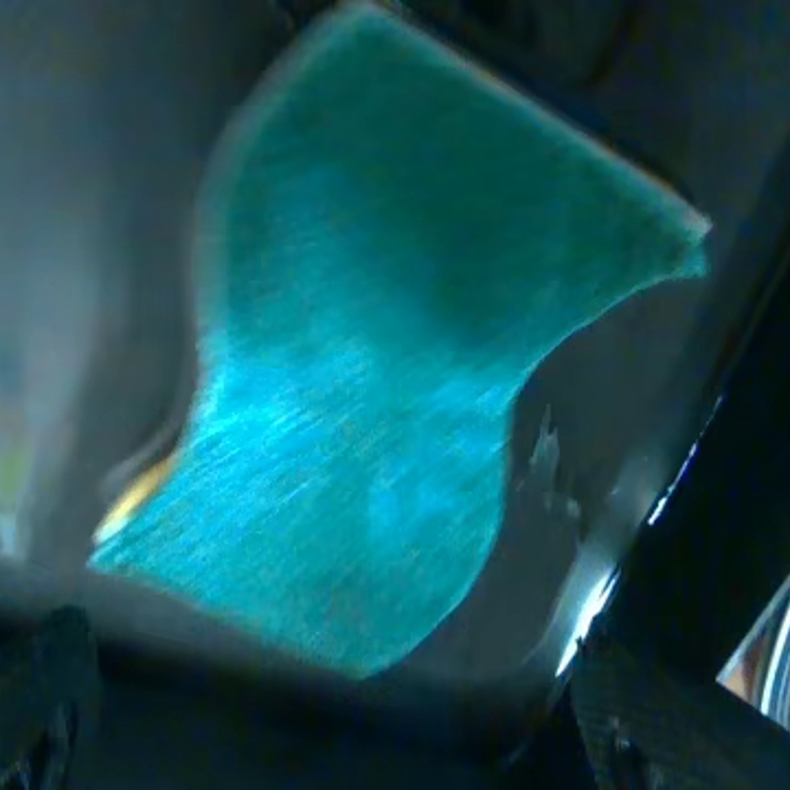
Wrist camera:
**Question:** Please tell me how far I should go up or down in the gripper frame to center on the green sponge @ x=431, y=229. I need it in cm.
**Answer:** 4.6 cm up

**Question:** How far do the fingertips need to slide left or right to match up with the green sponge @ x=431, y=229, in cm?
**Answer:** 1.6 cm to the right

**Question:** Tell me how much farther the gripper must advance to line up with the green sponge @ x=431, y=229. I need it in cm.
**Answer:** 4.4 cm

